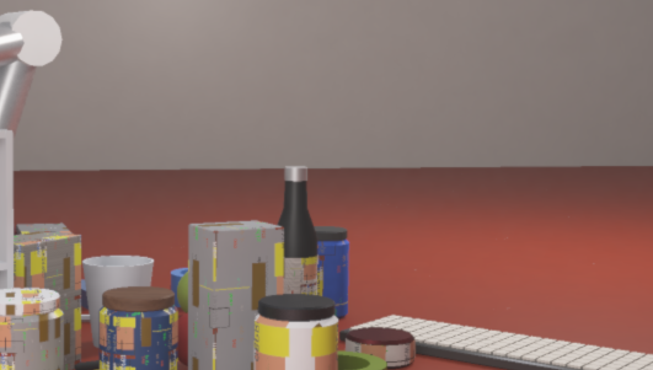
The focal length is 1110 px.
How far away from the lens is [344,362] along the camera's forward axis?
1.299 m

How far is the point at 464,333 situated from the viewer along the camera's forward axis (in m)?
1.460

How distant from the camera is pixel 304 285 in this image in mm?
1440

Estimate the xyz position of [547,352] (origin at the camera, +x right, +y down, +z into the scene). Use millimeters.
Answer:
(269, 204, 1366)

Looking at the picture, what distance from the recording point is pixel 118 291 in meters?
1.230

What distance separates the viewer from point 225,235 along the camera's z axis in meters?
1.170

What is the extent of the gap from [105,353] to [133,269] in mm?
199

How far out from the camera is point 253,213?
297.6cm

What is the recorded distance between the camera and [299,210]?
1443 mm

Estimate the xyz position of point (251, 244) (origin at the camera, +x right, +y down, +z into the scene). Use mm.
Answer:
(-80, 63, 1187)

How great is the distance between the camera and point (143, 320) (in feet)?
3.906

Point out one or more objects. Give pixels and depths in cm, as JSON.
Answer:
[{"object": "keyboard", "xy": [546, 357], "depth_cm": 134.2}, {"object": "box", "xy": [229, 301], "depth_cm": 117.9}, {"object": "jar", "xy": [139, 334], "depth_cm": 119.1}, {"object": "can", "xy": [383, 344], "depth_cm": 132.4}]
